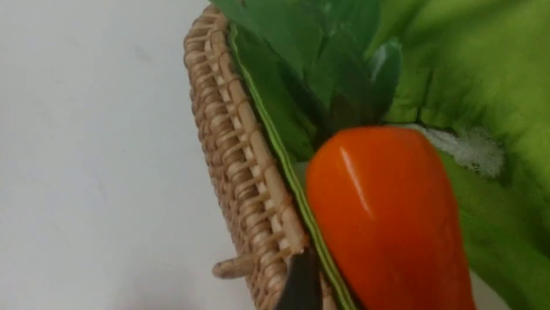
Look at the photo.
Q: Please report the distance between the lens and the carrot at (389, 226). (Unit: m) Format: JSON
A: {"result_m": 0.136}
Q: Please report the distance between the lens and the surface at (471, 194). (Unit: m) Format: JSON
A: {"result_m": 0.273}
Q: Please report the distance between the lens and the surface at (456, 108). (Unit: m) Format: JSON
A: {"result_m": 0.277}
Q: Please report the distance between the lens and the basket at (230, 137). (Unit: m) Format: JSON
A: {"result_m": 0.177}
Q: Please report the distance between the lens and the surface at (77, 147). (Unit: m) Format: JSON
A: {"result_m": 0.323}
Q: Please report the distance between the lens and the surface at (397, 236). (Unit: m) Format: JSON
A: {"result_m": 0.136}
